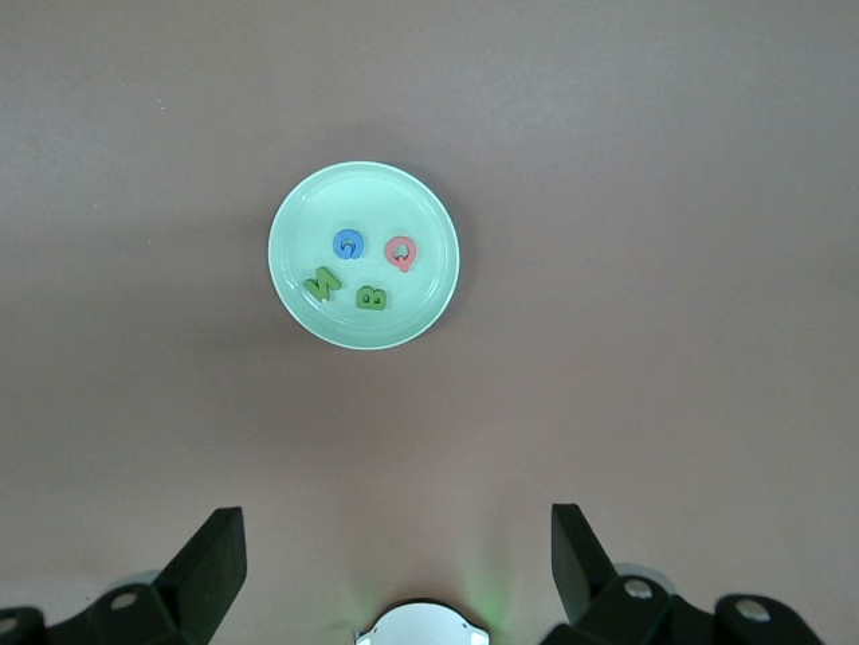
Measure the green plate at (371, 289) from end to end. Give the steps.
True size: about 19.7 cm
Edges: (269, 255), (458, 255)
Apparent size = 458 - 269 = 189 px
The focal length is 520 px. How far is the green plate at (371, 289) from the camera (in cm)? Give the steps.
Depth = focal length * true size / apparent size = 520 * 19.7 / 189 = 54.2 cm
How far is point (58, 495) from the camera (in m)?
0.662
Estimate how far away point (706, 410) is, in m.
0.620
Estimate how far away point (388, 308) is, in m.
0.578
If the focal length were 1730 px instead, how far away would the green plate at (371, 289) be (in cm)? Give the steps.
Depth = focal length * true size / apparent size = 1730 * 19.7 / 189 = 180.3 cm
